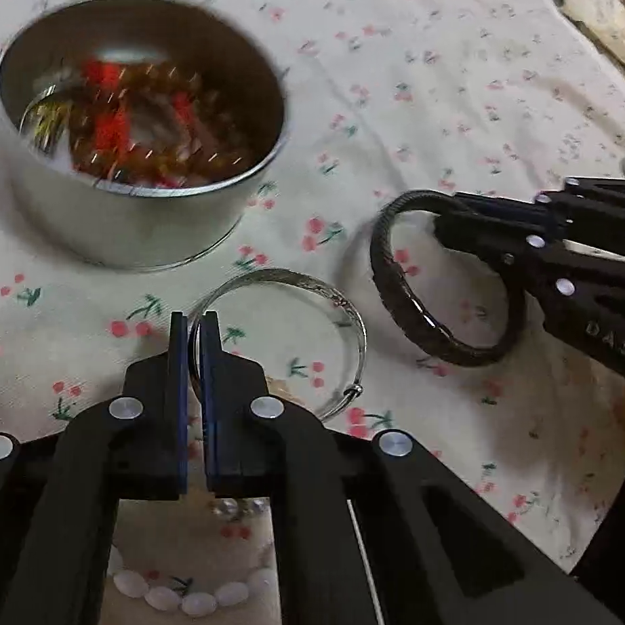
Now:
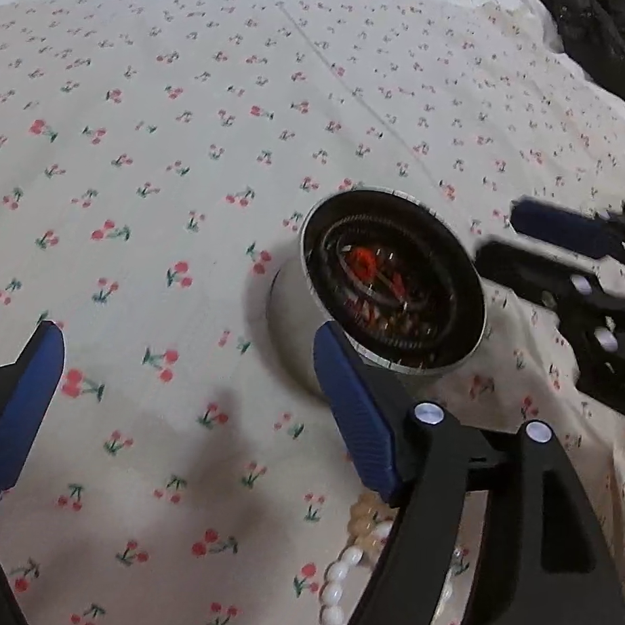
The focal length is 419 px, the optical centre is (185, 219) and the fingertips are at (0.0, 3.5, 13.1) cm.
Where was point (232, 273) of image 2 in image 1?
out of view
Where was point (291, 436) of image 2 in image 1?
[27, 304]
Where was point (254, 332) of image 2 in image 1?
out of view
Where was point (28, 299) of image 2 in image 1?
out of view
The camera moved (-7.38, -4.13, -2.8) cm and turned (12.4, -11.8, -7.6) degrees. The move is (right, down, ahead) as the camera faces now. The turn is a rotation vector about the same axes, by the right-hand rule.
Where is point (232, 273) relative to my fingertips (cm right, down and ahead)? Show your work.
Same point in image 1: out of view, so can't triangulate
Depth by eye ≈ 20.2 cm
Right of the camera = (x − centre x) × depth ÷ focal length = (232 − 185) × 20.2 ÷ 419 = 2.3 cm
Down from the camera = (y − centre y) × depth ÷ focal length = (273 − 219) × 20.2 ÷ 419 = 2.6 cm
Offset = (right, down, depth) − fingertips = (2.3, 2.6, 20.2) − (0.0, 3.5, 13.1) = (2.3, -0.9, 7.1) cm
Between the fingers? no
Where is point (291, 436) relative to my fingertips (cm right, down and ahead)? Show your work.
Same point in image 1: (27, 304)
Lens distortion: too large to triangulate
Depth by eye ≈ 15.4 cm
Right of the camera ≈ 4.4 cm
Down from the camera ≈ 9.1 cm
Offset = (right, down, depth) − fingertips = (4.4, 9.1, 15.4) − (0.0, 3.5, 13.1) = (4.4, 5.6, 2.3) cm
Between the fingers? no
